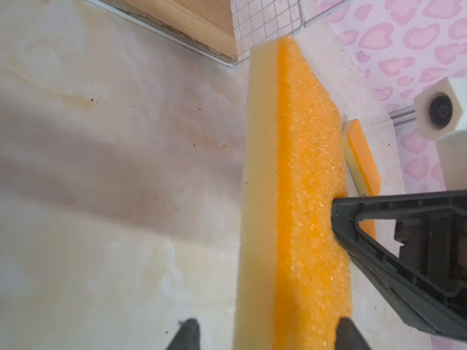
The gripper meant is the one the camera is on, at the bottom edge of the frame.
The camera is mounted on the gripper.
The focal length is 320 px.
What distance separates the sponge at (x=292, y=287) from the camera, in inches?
The depth is 4.3 in.

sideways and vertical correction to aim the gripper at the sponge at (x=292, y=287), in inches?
The move is 0.4 in right and 0.0 in up.

